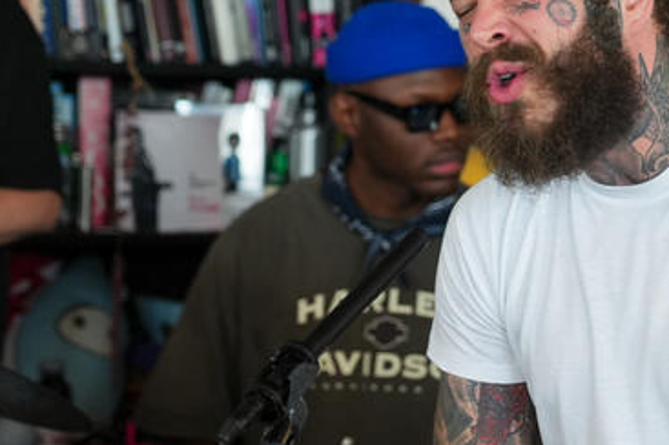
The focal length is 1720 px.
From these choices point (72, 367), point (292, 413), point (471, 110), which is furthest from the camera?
point (72, 367)

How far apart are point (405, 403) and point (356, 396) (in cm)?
8

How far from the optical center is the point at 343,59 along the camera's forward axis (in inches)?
116

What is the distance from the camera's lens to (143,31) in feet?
12.1

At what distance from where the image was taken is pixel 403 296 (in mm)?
2783

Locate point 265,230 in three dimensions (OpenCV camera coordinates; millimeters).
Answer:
(-116, 14, 2902)

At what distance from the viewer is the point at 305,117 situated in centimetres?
377

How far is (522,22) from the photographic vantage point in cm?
180

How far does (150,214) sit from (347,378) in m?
1.06

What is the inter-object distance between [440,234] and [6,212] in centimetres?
70

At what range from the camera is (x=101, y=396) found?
368cm

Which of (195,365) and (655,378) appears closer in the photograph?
(655,378)

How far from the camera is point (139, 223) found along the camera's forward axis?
12.1 feet

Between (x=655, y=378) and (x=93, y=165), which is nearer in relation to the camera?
(x=655, y=378)

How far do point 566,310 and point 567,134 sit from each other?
19 centimetres

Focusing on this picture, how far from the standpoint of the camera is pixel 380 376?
9.00 feet

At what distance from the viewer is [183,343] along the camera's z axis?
2.93 meters

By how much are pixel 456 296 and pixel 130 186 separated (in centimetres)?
185

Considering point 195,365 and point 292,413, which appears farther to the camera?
point 195,365

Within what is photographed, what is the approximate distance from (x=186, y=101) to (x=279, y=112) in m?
0.20

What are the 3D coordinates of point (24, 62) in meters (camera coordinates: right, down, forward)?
(-0.50, -0.26, 2.84)

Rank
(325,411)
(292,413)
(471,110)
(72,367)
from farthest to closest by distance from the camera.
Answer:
(72,367)
(325,411)
(471,110)
(292,413)

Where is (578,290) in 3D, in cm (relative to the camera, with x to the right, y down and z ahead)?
(26, 7, 181)
